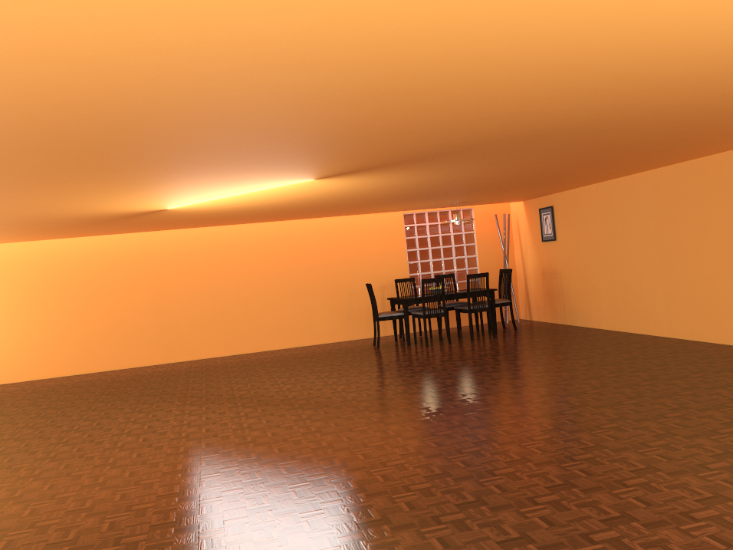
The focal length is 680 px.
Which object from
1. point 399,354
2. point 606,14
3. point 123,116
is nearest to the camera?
point 606,14

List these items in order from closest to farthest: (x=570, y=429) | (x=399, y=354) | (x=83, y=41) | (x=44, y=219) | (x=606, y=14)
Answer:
(x=83, y=41)
(x=606, y=14)
(x=570, y=429)
(x=44, y=219)
(x=399, y=354)

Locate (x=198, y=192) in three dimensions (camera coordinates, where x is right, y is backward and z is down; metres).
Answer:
(-1.29, -5.22, -0.63)

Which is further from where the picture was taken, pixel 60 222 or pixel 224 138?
pixel 60 222

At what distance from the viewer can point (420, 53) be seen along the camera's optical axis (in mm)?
2216

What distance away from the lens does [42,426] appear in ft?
18.1

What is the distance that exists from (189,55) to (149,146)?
1.36m

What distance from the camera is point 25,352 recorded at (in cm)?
858

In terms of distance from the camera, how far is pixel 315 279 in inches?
371

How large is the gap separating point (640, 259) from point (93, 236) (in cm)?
662

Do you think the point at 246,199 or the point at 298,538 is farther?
the point at 246,199

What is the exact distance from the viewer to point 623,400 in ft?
14.4

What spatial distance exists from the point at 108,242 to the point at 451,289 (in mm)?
4583

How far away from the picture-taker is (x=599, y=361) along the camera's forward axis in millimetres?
5907

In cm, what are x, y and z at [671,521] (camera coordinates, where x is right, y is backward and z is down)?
(112, -248, 90)

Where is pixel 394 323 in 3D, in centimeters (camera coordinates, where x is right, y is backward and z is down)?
(36, -883, 63)

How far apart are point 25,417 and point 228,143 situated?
3.94 m

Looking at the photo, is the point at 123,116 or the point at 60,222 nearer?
the point at 123,116

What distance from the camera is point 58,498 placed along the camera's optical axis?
3.51 metres

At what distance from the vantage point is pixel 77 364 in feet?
28.6

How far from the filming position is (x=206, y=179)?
15.0 feet

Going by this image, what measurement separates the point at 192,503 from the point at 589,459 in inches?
75.4

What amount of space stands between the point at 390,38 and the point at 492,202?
24.2ft
